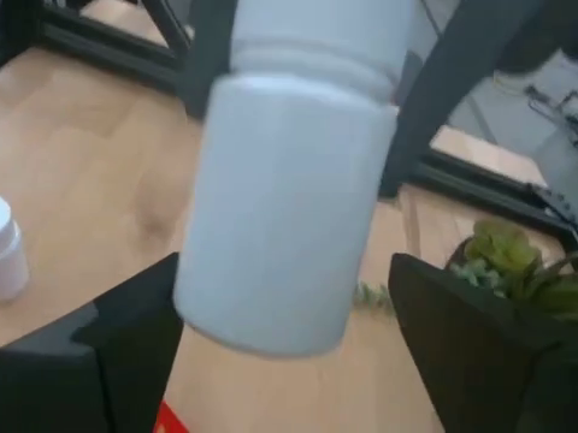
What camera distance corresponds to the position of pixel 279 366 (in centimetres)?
28.5

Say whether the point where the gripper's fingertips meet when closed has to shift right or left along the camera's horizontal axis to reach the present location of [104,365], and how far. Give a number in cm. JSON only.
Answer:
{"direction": "left", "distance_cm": 3.0}

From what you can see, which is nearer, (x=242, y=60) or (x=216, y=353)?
(x=242, y=60)

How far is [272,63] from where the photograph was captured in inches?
2.70

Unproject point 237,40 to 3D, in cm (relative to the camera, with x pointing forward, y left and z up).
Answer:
(7.2, 1.0, 3.3)

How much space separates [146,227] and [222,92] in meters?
0.272

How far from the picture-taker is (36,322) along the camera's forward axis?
24.0cm

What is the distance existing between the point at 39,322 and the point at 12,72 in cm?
29.2

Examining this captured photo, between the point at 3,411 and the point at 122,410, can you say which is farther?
the point at 122,410

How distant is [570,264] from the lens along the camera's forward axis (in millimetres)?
312

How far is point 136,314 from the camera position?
0.235 ft

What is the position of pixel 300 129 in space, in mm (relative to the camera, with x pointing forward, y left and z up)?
(68, -2, 15)

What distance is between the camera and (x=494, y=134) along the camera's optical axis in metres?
2.869

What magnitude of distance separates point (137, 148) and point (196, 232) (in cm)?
33.5

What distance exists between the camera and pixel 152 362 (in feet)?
0.266

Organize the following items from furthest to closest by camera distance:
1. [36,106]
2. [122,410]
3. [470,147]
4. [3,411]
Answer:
[470,147]
[36,106]
[122,410]
[3,411]

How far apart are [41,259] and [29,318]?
4.7cm

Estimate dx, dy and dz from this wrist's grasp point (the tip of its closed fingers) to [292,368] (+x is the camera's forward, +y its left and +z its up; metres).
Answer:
(0.178, -0.001, -0.093)

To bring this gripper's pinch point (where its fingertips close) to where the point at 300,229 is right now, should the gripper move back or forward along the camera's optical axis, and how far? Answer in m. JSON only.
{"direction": "back", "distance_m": 0.038}

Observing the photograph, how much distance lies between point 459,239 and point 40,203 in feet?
1.405

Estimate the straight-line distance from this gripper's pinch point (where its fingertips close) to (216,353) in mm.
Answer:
189

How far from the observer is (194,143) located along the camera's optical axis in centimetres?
40.9

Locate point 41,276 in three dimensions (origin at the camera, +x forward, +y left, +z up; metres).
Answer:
(0.260, 0.176, -0.042)

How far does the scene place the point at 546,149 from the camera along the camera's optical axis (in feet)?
9.820

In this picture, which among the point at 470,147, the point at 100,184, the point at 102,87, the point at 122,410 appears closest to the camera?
the point at 122,410

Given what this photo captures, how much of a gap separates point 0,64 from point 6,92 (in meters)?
0.049

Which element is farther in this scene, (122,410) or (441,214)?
(441,214)
